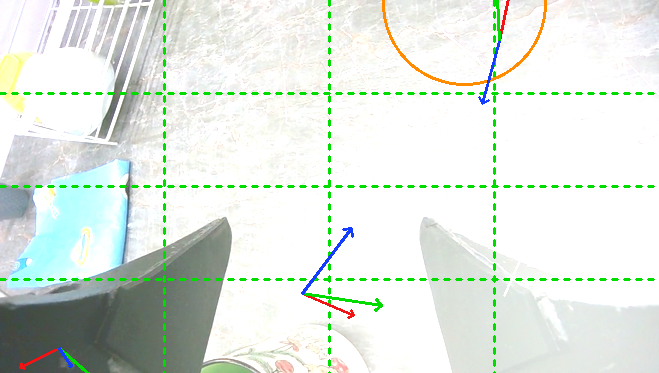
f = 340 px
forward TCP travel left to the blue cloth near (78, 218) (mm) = 165
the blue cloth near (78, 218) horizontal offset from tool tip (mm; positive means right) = -328
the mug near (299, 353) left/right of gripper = left
